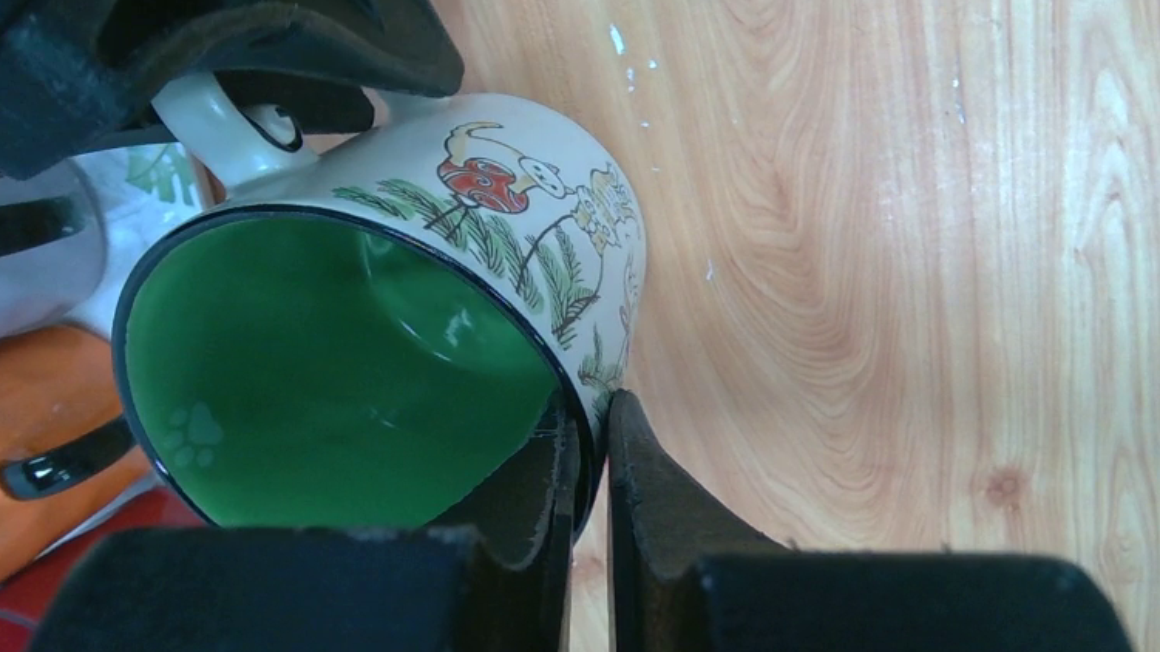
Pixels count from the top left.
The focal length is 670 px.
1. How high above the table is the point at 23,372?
1.9 in
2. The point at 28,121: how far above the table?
6.3 in
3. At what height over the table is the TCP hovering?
3.6 in
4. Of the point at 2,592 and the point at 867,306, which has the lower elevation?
the point at 867,306
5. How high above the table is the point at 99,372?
1.0 in
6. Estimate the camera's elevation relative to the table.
8.7 in
